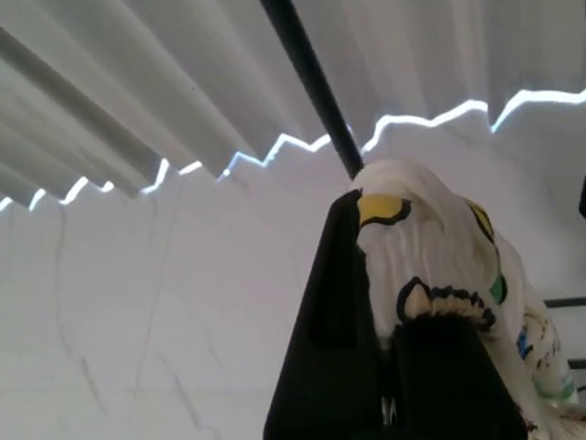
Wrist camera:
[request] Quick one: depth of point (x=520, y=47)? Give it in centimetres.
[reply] ~113.1cm
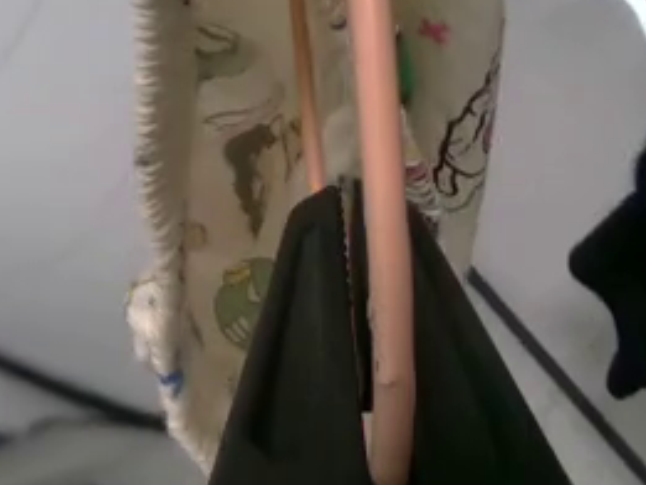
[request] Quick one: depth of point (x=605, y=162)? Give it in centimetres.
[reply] ~132.9cm
